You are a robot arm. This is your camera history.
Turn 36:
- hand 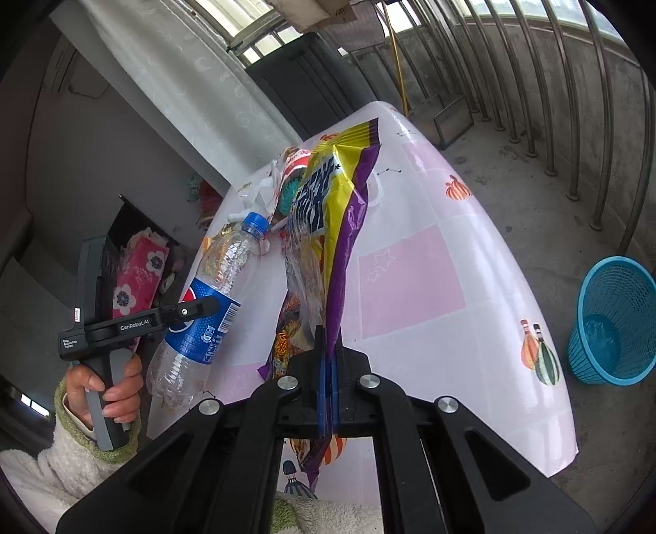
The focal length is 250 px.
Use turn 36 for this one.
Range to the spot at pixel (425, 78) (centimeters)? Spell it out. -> One hundred seventeen centimetres
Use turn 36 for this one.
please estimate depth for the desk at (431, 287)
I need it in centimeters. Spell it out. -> Twenty-one centimetres
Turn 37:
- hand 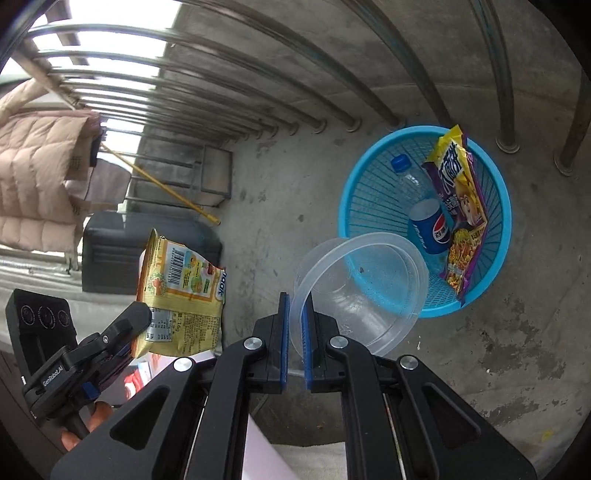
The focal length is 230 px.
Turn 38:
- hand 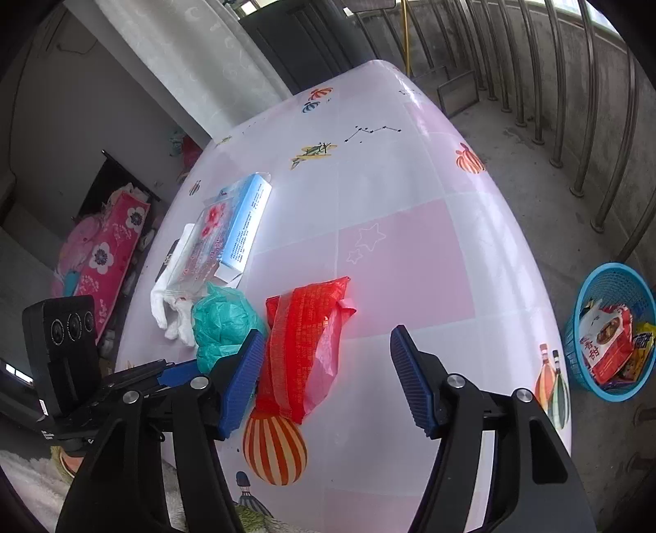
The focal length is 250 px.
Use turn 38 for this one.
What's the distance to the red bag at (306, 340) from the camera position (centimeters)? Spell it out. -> Fifteen centimetres
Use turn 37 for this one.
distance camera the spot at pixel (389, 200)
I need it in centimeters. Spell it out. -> Thirty-seven centimetres
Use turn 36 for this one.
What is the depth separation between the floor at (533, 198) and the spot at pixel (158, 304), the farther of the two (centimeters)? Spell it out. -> One hundred thirty-nine centimetres
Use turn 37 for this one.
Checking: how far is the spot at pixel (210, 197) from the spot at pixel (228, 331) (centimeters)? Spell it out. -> Seventy-four centimetres
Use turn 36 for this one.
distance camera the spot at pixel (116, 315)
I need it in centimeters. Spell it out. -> One hundred forty-eight centimetres
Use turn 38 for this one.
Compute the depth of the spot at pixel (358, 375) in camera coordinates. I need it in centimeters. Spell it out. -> Fifteen centimetres
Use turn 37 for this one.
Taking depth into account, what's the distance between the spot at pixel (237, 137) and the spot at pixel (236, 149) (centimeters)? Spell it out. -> Ten centimetres
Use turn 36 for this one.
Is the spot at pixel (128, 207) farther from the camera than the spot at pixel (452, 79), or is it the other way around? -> The spot at pixel (128, 207)
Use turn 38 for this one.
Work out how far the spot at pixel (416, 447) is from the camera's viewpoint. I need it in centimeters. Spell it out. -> Eleven centimetres
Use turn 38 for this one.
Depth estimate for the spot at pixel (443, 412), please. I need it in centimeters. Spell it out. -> Six centimetres
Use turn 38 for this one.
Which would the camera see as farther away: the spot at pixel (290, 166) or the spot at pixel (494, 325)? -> The spot at pixel (290, 166)
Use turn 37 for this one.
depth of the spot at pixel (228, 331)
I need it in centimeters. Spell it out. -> One hundred thirteen centimetres
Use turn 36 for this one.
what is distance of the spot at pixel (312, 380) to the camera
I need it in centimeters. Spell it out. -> Eight centimetres
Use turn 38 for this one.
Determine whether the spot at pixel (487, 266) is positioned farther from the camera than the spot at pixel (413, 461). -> Yep
